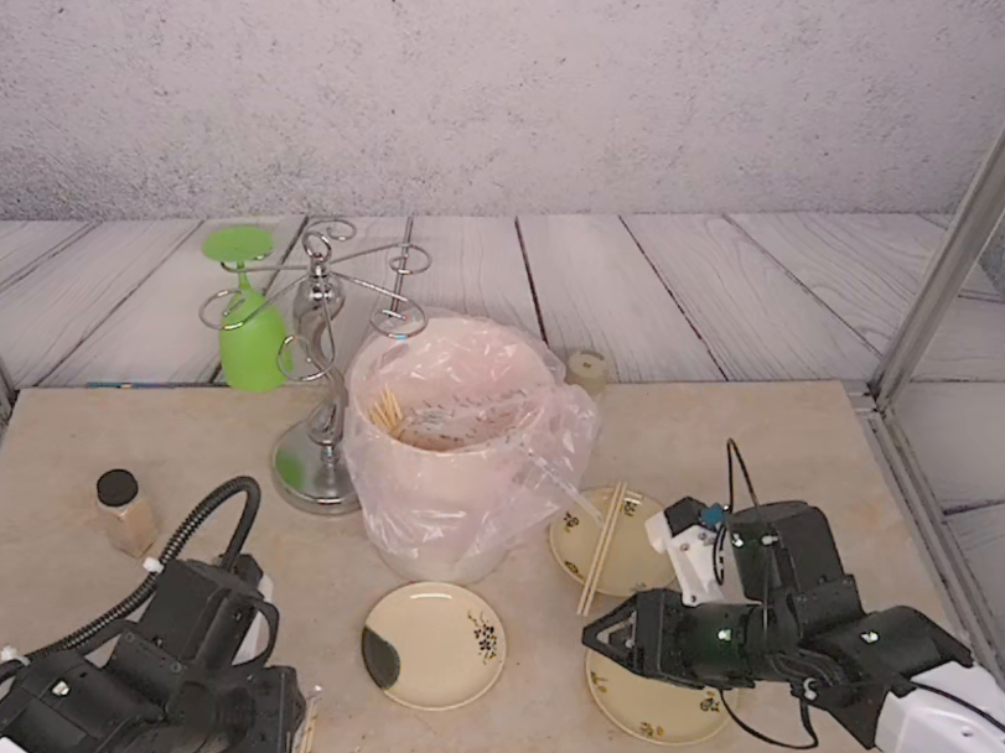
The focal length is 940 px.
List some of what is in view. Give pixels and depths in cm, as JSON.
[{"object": "small cream bottle", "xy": [590, 367], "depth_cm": 111.1}, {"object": "chrome wire cup rack", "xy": [327, 268], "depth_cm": 92.5}]
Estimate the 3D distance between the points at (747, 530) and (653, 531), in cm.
13.5
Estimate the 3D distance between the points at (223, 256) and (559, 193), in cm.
38.7
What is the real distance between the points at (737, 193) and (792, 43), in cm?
17.5
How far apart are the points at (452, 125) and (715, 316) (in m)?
0.433
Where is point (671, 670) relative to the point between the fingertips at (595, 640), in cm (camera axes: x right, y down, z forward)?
3.5, 0.2, -10.2
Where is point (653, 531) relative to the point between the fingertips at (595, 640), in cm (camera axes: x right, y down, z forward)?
4.2, -9.6, -2.8
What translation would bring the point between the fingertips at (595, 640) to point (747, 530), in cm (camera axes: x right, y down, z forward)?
7.1, -10.7, -15.9
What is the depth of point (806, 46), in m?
0.933
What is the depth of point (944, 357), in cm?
115.8
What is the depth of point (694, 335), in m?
1.213
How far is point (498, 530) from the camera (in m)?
0.881
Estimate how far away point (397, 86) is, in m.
0.966
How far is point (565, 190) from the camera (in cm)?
105.6
